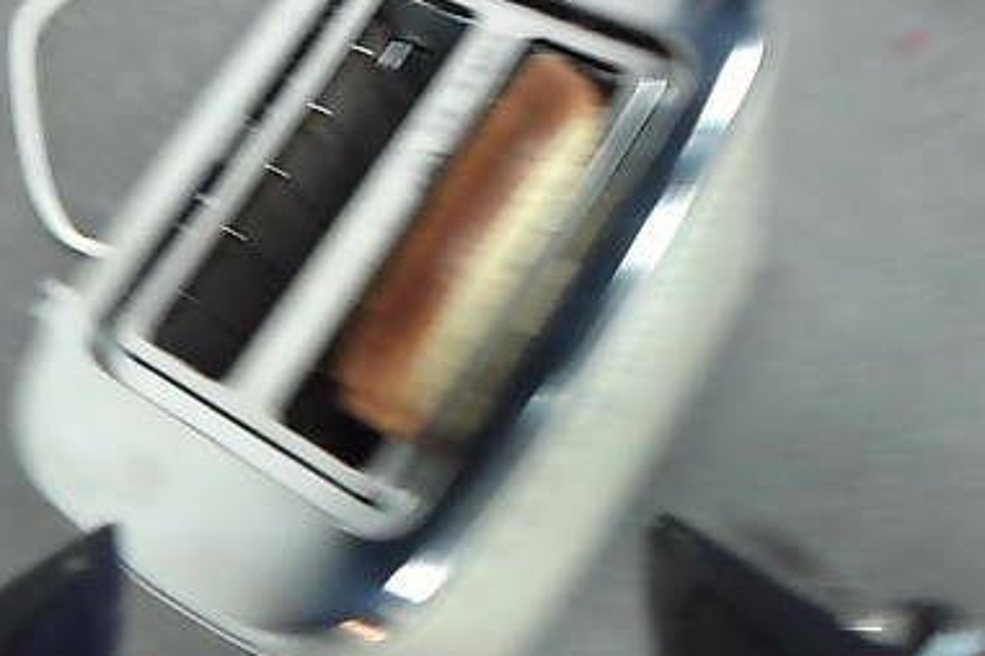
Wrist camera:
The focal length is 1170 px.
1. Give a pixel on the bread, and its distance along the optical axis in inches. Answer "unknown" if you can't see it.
(471, 256), 13 inches
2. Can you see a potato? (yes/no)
No
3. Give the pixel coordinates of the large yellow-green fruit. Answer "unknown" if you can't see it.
unknown
